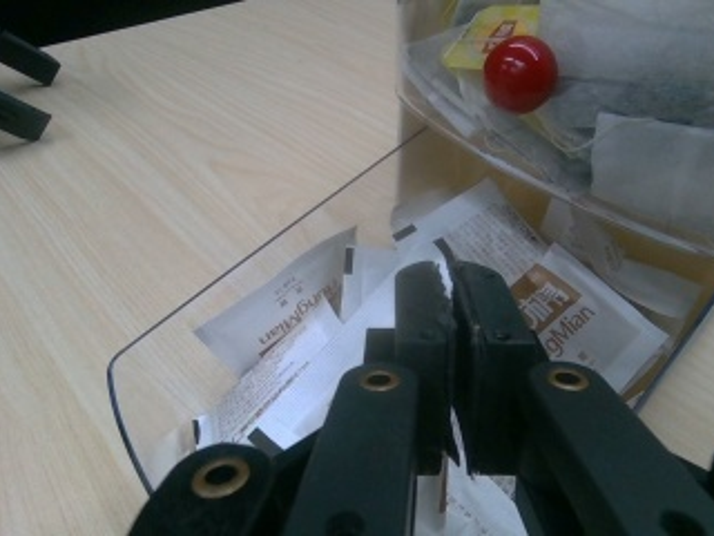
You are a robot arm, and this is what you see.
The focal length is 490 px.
- Please verify whether the lens is less than 30cm from point (317, 271). Yes or no?
- yes
- Please verify whether the lens is less than 13cm from point (123, 349). Yes or no?
- no
- Please verify whether the lens is less than 4cm from point (541, 365). Yes or no?
- no
- Please verify whether the lens is less than 70cm from point (50, 74). Yes or no?
- yes
